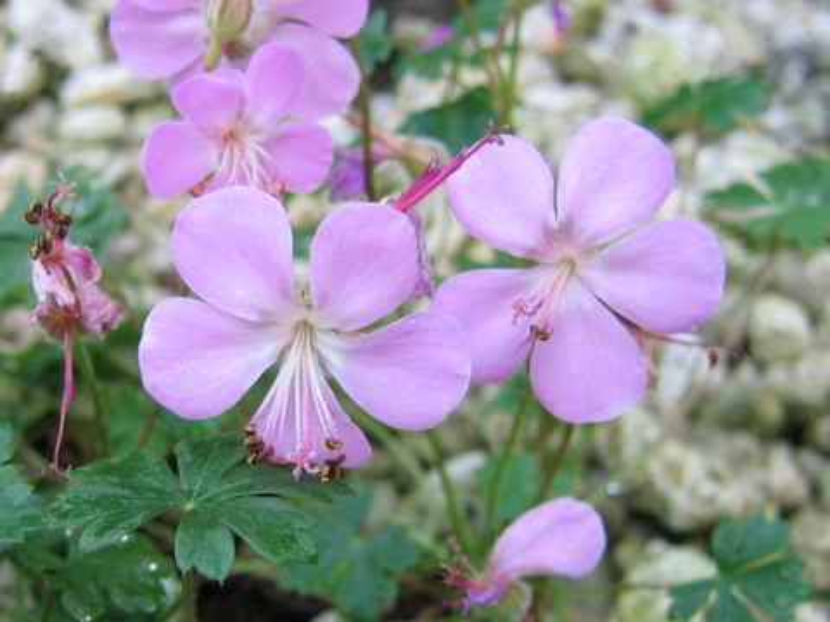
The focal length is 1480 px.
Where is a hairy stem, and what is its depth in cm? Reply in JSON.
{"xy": [365, 120], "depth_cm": 14.2}
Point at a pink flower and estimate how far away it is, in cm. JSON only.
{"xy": [301, 329], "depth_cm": 11.9}
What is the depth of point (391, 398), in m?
0.115
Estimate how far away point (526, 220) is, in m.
0.120
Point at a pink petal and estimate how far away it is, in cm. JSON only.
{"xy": [403, 370], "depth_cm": 11.4}
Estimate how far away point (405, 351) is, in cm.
11.4
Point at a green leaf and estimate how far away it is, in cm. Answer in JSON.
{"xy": [201, 503], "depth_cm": 11.8}
